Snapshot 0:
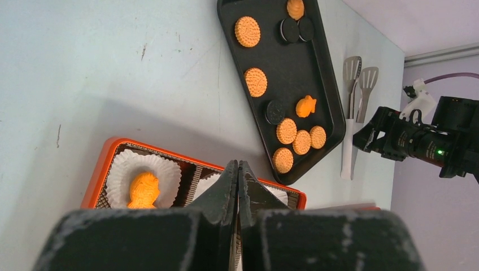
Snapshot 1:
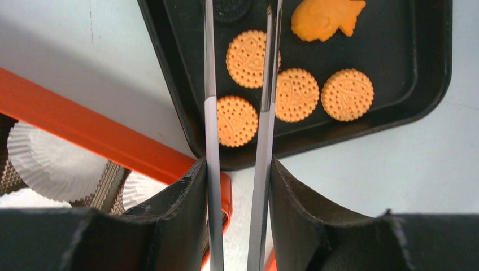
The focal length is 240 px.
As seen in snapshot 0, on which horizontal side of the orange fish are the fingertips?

right

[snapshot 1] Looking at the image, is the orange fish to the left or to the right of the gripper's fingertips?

right

